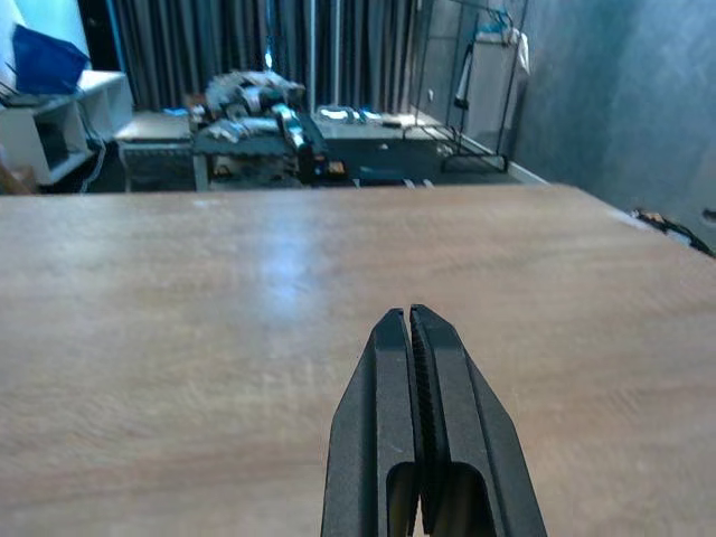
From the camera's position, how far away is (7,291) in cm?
35.8

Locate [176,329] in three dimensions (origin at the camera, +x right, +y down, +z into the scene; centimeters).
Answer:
(-13.2, 4.7, 32.6)

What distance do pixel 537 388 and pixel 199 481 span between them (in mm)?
209

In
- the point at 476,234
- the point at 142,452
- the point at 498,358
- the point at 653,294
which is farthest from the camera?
the point at 476,234

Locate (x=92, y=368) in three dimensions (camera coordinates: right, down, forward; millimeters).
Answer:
(-168, 66, 285)

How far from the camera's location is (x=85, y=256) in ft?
1.364

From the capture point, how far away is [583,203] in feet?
2.086

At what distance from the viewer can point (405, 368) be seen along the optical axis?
0.271ft

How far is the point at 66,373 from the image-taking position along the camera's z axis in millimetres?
279

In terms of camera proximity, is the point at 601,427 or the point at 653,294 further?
the point at 653,294

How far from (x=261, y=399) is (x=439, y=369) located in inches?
8.28

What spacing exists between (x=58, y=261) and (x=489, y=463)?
446 mm

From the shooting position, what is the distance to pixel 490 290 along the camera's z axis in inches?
15.80

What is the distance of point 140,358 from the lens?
296 millimetres

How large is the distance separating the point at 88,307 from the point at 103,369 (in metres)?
0.083

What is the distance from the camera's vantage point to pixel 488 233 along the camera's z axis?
515 mm

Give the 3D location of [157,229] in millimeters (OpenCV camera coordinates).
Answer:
(-212, -36, 474)

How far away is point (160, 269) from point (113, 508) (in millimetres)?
233

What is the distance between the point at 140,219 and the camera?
492 mm

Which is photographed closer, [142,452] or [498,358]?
[142,452]

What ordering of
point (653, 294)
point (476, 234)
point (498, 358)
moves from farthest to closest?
point (476, 234) > point (653, 294) > point (498, 358)

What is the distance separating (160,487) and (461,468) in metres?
0.201

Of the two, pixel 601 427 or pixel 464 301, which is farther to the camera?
pixel 464 301
